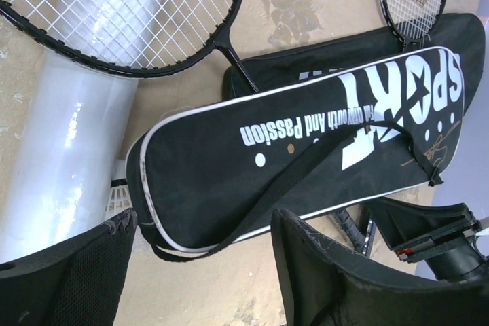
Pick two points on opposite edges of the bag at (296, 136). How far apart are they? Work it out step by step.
Physical size ≈ 13.2 cm
Edges: (281, 87), (320, 213)
Size in the image = √((320 - 281)² + (213 - 87)²) = 132 px
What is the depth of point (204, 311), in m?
0.354
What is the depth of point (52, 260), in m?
0.080
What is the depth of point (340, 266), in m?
0.080
